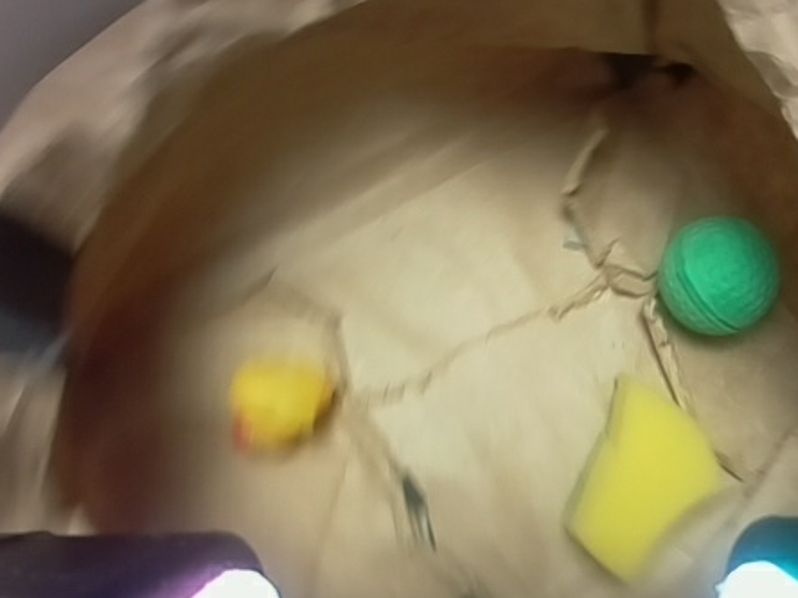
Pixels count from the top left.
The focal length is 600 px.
To put the yellow sponge at 642,476 on the opposite side of the rubber duck at 281,403 in the camera's view, should it be moved right or left?
left

Is the list [the rubber duck at 281,403, the green sponge at 719,277] already sorted by image x from largest to smallest, with x growing rightward?
no

If the picture loses rows of pixels from its bottom, does the green sponge at 719,277 outlast the rubber duck at 281,403?
yes

